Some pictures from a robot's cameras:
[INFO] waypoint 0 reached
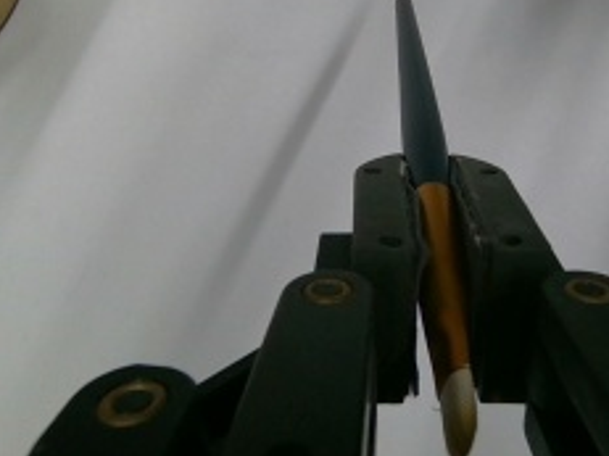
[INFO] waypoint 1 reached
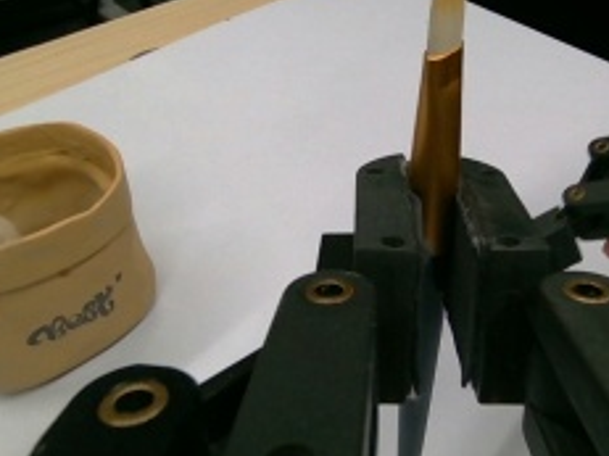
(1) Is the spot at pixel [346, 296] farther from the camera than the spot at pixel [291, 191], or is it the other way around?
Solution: the spot at pixel [291, 191]
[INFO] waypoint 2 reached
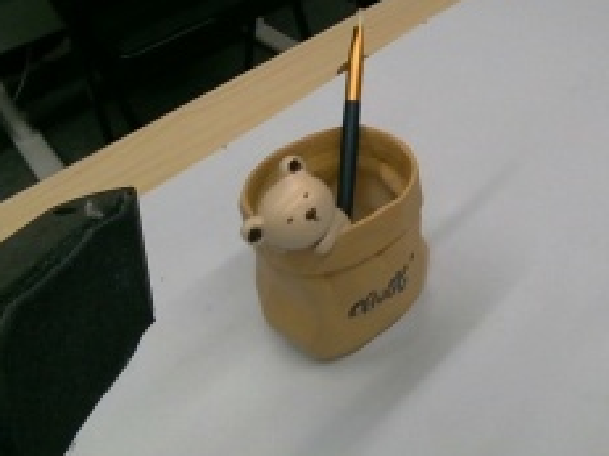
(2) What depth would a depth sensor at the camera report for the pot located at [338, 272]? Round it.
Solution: around 9 inches
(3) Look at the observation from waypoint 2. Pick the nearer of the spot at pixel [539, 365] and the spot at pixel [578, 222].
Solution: the spot at pixel [539, 365]
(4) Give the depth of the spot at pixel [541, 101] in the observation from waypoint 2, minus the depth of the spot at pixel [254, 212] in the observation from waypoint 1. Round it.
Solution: 2 inches
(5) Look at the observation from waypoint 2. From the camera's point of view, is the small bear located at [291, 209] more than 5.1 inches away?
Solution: yep
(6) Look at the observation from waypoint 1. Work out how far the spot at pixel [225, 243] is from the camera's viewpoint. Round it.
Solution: around 12 inches
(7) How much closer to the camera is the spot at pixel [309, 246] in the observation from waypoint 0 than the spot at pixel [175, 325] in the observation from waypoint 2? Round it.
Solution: 3 inches
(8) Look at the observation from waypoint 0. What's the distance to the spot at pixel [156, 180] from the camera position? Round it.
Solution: around 9 inches
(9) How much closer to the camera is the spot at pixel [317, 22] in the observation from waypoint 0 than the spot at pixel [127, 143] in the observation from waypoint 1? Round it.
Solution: 5 inches
